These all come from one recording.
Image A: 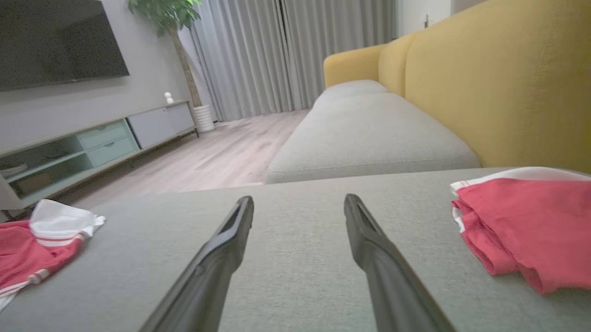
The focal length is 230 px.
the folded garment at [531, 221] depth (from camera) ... 19.9 cm
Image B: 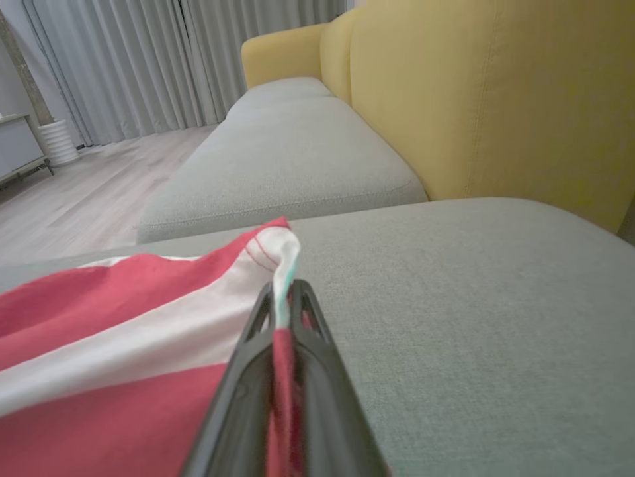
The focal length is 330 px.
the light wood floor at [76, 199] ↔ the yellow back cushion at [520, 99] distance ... 223.5 cm
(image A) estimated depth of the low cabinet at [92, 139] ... 178.1 cm
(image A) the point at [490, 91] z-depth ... 50.7 cm
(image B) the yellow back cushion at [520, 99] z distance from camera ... 47.6 cm
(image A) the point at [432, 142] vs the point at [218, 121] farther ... The point at [218, 121]
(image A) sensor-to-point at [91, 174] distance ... 174.5 cm
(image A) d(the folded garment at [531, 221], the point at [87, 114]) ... 292.5 cm
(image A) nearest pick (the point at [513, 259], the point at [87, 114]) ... The point at [513, 259]
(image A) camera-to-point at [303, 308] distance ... 19.8 cm
